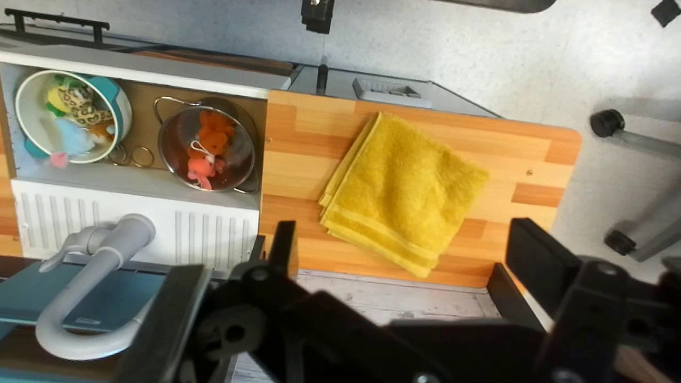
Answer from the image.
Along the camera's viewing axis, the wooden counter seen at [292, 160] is 19.6 in out.
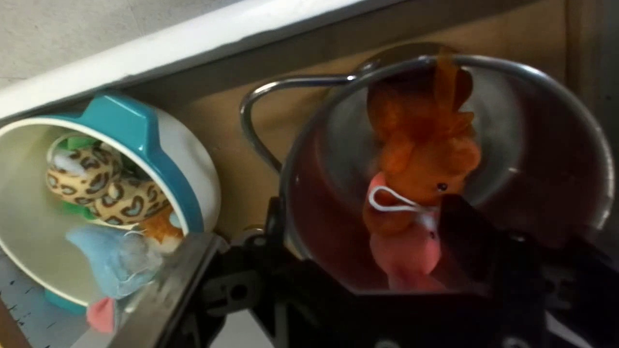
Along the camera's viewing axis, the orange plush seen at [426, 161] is 6.2 in out.
